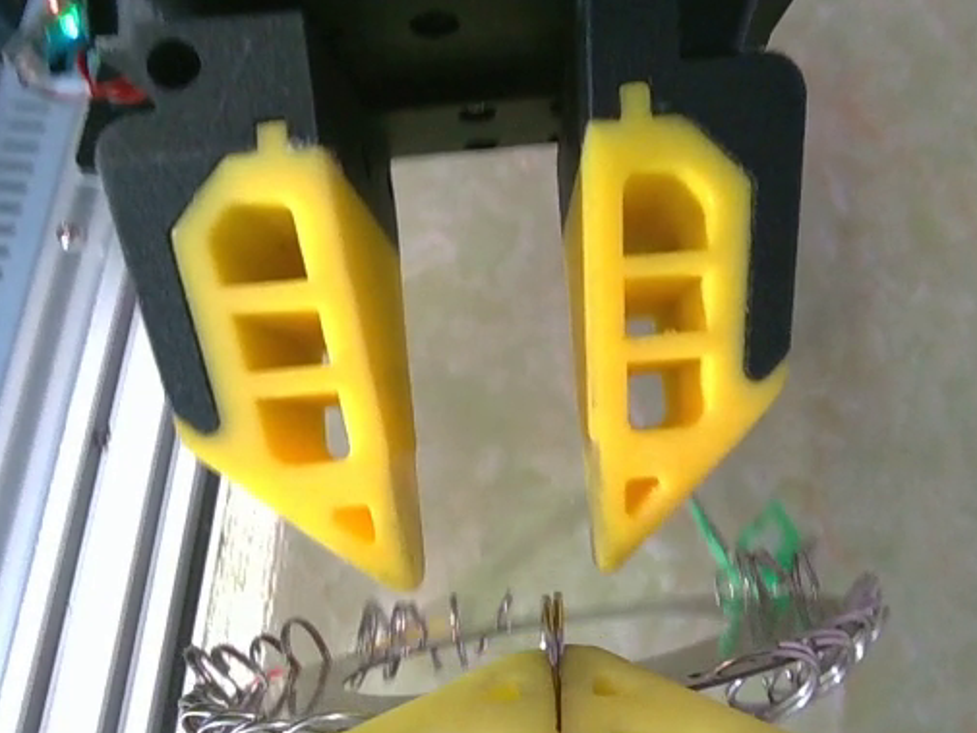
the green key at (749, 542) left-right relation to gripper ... right
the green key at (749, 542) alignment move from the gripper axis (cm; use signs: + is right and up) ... (8.6, -12.0)
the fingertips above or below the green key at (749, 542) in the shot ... below
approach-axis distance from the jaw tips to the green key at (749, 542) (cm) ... 19.5
